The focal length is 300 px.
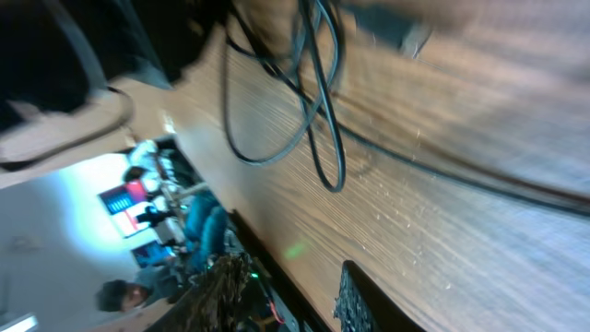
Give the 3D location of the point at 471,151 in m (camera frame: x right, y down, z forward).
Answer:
(0.074, -0.005, 0.123)

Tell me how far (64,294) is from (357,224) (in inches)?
152.59

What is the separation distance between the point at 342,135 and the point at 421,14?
0.09 m

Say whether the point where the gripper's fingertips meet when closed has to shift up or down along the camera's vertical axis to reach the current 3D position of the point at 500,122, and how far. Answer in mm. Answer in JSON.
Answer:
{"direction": "up", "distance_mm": 50}

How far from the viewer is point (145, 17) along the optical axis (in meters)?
0.14

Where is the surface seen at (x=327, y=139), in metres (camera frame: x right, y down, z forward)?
(0.025, -0.017, 0.210)

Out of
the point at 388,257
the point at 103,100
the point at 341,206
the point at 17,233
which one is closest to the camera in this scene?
the point at 388,257

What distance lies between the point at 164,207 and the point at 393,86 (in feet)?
9.25

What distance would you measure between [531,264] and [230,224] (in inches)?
20.02

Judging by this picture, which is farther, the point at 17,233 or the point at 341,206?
the point at 17,233

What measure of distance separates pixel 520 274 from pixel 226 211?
57.9 cm

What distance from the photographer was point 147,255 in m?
3.05

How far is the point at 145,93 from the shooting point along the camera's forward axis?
78.7 centimetres

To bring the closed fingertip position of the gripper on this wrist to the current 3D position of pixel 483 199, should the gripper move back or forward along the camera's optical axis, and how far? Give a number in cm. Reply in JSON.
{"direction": "forward", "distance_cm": 3.3}

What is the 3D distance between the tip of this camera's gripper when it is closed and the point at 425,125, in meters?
0.09

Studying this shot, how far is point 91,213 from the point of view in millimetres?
3088

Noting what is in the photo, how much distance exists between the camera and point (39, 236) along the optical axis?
2940 millimetres

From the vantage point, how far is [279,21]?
7.89 inches

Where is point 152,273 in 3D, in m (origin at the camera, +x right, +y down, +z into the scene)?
(-0.971, 0.755, 2.063)

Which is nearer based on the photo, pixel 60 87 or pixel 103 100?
pixel 60 87

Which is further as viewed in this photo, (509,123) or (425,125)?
(425,125)

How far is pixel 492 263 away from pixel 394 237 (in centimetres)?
6.1

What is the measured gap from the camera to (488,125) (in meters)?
0.11

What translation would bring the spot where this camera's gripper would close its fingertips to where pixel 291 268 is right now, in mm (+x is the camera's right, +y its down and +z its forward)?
(-1, 108, 316)

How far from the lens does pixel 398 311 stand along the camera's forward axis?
0.203ft

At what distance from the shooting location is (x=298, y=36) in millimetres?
189

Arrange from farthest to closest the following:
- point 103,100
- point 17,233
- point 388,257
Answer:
1. point 17,233
2. point 103,100
3. point 388,257
